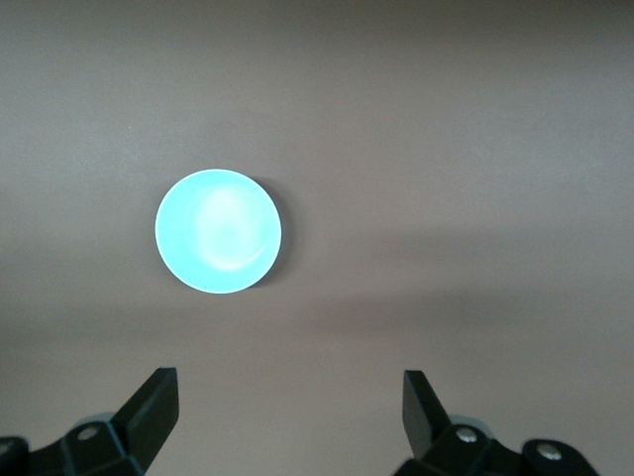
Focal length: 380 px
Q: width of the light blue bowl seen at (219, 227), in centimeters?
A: Best guess: 12.0 cm.
